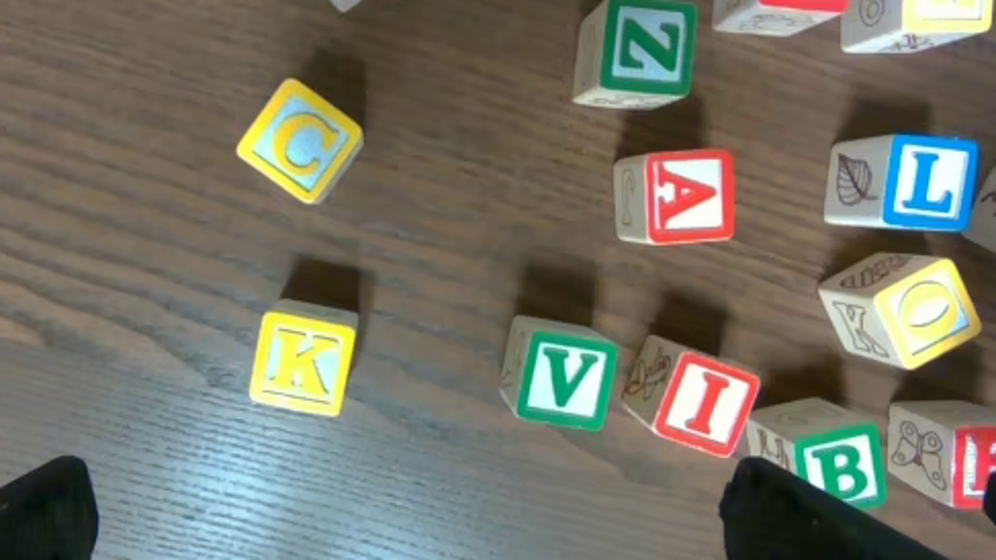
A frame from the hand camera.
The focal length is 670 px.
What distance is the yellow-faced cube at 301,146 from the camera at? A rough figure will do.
21 cm from the camera.
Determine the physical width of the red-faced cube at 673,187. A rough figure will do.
That'd be about 4 cm.
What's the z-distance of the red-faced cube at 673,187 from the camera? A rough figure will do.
Roughly 21 cm from the viewpoint.
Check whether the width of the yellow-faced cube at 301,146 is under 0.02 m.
nope
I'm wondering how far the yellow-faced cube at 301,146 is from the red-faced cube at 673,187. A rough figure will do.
About 12 cm apart.
